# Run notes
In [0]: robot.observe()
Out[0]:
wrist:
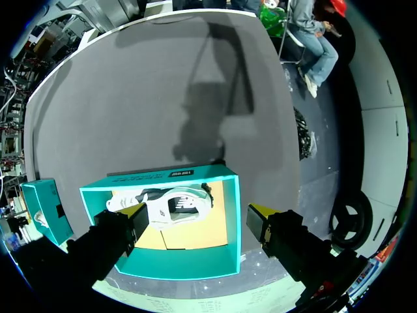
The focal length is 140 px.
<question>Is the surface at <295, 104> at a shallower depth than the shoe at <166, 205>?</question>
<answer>No</answer>
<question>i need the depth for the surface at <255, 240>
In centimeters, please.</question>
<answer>40.8</answer>
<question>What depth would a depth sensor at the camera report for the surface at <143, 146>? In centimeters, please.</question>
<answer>36.7</answer>
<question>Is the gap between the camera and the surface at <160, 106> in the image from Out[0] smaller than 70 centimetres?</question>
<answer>Yes</answer>
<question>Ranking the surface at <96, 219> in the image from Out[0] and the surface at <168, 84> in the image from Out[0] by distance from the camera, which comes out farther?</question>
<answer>surface at <168, 84> in the image from Out[0]</answer>
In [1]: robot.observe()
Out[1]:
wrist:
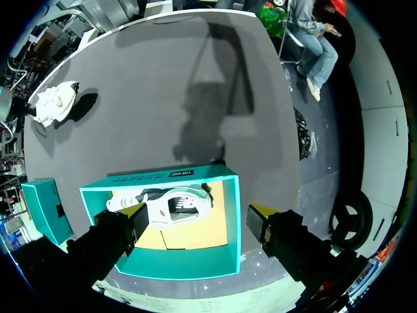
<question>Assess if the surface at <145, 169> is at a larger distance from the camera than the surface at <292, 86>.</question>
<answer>No</answer>
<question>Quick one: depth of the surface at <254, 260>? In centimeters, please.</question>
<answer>128.4</answer>
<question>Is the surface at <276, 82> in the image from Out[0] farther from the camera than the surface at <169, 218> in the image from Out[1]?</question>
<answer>Yes</answer>
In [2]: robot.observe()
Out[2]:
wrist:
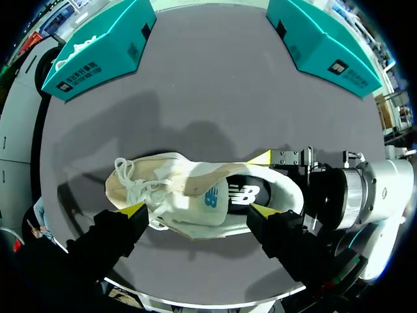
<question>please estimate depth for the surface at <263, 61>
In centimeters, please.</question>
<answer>23.9</answer>
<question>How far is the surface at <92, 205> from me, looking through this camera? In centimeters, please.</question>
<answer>24.5</answer>
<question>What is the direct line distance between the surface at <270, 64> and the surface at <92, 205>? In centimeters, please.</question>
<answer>54.7</answer>
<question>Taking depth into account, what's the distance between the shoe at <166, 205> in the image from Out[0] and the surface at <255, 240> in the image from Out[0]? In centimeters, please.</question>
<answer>35.7</answer>
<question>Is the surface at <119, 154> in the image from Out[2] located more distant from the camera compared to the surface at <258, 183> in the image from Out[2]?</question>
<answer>Yes</answer>
